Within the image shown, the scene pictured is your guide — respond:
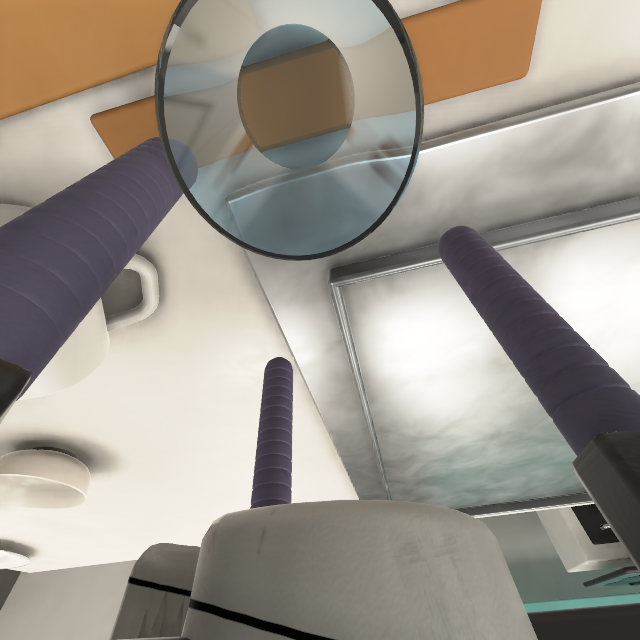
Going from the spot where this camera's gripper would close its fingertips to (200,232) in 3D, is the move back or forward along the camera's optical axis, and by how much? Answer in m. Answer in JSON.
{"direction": "forward", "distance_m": 0.062}

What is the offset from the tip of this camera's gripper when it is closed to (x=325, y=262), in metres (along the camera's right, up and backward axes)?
(0.010, 0.017, -0.068)

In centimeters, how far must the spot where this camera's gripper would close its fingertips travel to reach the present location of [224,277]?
11.0

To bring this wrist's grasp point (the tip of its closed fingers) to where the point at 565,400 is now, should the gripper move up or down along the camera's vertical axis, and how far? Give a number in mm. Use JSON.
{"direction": "down", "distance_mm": 41}

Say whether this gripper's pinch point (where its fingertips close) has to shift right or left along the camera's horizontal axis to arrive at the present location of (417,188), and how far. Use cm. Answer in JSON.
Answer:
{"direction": "right", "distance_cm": 6.4}

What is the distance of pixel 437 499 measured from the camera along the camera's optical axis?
0.569 metres

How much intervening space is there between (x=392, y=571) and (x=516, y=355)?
0.068 m

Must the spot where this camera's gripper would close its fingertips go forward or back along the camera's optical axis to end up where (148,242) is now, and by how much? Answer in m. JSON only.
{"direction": "forward", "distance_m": 0.064}

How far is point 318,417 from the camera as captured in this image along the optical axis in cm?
36.8

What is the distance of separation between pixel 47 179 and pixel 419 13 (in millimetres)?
216

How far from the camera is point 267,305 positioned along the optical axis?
0.806 feet

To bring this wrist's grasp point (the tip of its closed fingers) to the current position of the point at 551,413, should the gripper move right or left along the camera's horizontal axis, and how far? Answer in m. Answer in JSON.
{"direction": "right", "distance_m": 0.062}

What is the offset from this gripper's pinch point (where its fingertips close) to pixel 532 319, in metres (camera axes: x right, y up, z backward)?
(0.064, -0.023, 0.059)

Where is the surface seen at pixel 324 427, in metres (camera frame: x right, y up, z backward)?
(0.006, -0.141, -0.386)

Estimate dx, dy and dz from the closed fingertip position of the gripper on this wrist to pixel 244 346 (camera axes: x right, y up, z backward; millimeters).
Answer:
(-65, -48, -138)

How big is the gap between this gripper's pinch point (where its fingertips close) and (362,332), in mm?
129

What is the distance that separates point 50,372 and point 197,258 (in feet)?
0.373

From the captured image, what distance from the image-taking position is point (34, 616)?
145.3 cm

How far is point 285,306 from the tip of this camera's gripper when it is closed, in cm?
9.6

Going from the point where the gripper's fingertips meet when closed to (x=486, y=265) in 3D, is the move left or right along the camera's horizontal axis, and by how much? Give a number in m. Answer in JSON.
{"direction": "right", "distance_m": 0.062}
